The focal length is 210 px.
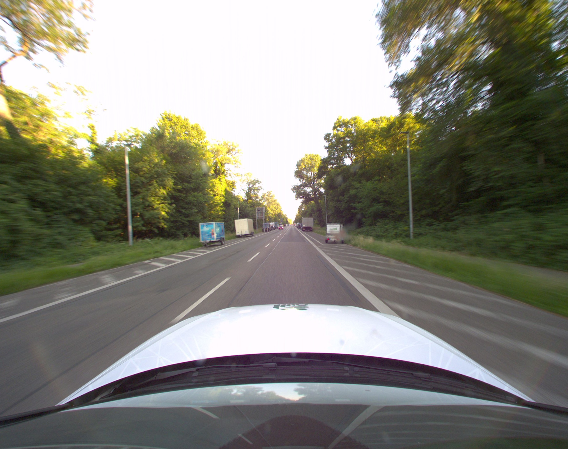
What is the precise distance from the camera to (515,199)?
38.0 ft

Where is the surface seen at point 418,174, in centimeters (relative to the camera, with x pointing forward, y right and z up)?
(1636, 1002, 368)

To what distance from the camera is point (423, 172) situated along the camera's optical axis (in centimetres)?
1655

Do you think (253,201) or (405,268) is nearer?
(405,268)

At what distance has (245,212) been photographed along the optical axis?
58.1 meters

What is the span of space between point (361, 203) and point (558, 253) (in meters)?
21.5

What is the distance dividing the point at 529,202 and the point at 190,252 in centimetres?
1995

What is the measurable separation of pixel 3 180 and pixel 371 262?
17733 mm

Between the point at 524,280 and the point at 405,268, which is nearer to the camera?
the point at 524,280

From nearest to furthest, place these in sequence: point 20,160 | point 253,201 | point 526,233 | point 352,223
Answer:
point 526,233 < point 20,160 < point 352,223 < point 253,201

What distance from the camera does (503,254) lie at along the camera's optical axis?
352 inches

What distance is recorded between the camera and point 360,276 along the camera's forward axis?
6419 mm

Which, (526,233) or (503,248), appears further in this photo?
(503,248)

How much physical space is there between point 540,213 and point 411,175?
1039cm

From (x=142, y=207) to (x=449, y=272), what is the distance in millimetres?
23650

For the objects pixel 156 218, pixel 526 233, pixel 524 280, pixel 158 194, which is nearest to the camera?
pixel 524 280

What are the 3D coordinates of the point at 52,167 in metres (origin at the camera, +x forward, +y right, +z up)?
(14.73, -16.31, 3.82)

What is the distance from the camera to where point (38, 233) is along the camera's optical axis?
417 inches

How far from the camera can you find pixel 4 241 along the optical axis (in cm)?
894

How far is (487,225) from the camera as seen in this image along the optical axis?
1113 centimetres

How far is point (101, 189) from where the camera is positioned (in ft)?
54.5

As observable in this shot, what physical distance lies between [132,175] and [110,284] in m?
19.3

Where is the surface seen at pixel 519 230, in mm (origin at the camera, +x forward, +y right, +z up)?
(8608, 9383, -282)
